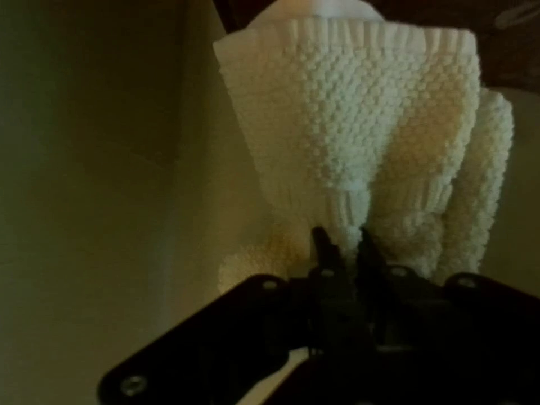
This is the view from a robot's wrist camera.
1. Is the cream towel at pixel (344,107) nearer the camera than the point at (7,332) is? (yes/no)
Yes
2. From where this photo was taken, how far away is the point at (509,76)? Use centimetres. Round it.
The point at (509,76) sits about 25 cm away.
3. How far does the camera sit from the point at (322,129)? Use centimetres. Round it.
The point at (322,129) sits about 15 cm away.
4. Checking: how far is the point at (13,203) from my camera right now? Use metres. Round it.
I'd say 0.27 m.
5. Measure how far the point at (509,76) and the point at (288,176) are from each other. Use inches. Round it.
My estimate is 7 in.
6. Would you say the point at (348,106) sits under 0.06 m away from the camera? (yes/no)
No
